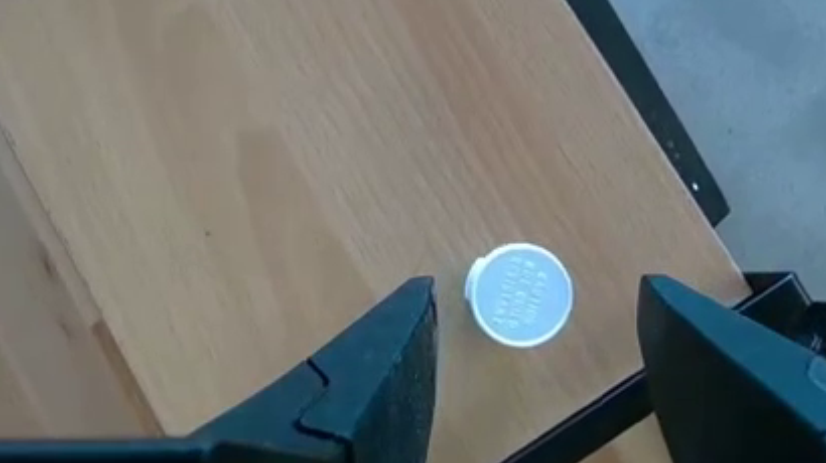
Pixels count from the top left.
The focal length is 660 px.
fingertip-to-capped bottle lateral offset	left 0.003 m
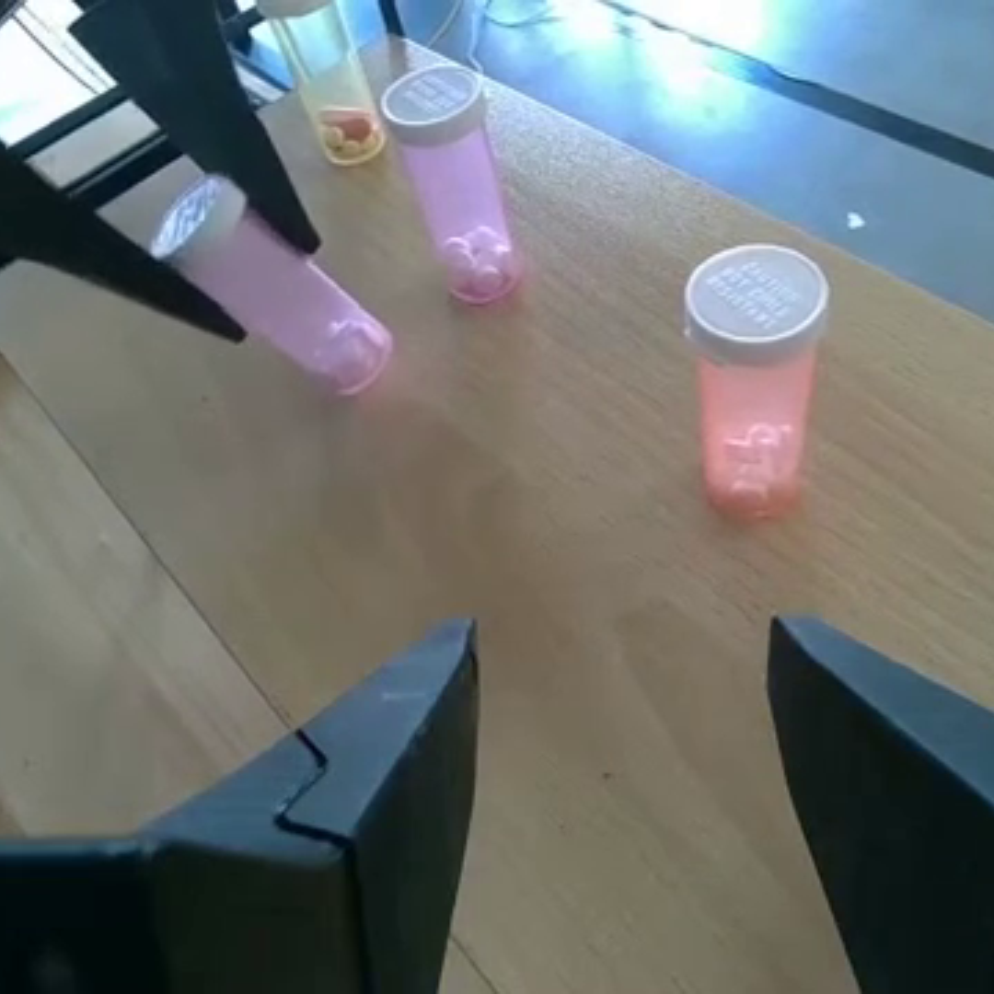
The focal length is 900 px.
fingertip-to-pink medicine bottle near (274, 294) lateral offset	left 0.082 m
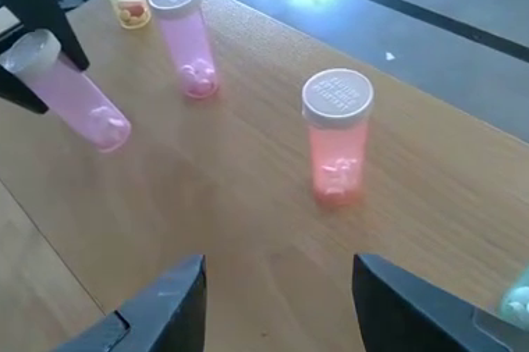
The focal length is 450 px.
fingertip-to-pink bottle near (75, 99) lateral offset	left 0.090 m
